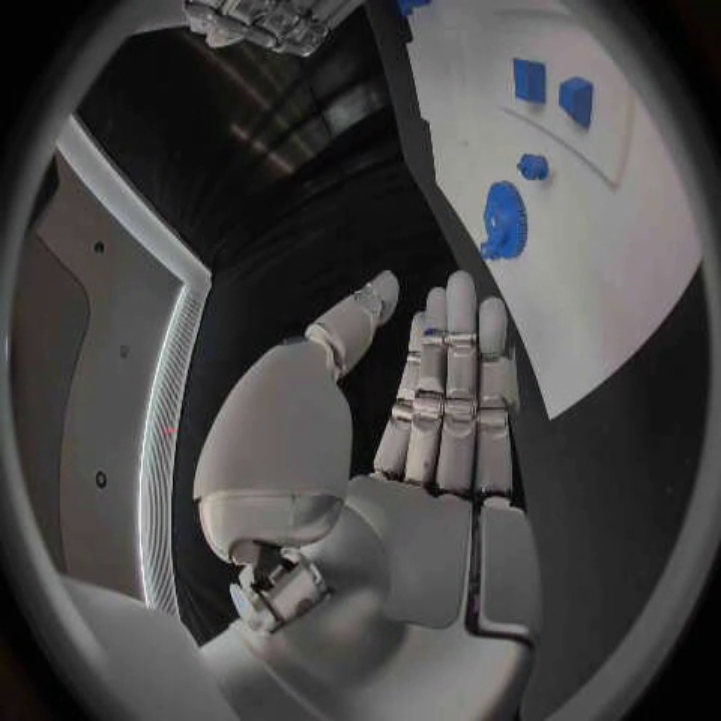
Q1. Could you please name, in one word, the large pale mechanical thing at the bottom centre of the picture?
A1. Hand

Q2. Pixel (412, 254) closer than pixel (205, 311)? (yes/no)
A2. yes

Q3. How far away does pixel (226, 257) sit from the point where this was shot? Report lengths in centimeters. Leave out the unit.
A3. 148.9

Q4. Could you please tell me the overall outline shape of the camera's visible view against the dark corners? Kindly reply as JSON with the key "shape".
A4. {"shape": "round"}

Q5. the gear near (503, 221) or pixel (290, 202) nearer to camera
A5. gear near (503, 221)

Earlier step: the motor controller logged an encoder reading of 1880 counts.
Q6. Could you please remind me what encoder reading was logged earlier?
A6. The encoder reading logged earlier was 1880 counts.

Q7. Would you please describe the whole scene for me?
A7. A pale robotic hand with jointed fingers reaches up from the bottom of a round, fisheye-like view. At the upper right, several blue parts rest on a white surface, while a grey panel with a bright, ribbed edge is on the left. Dark material fills much of the background, and part of another mechanical hand shows at the top.

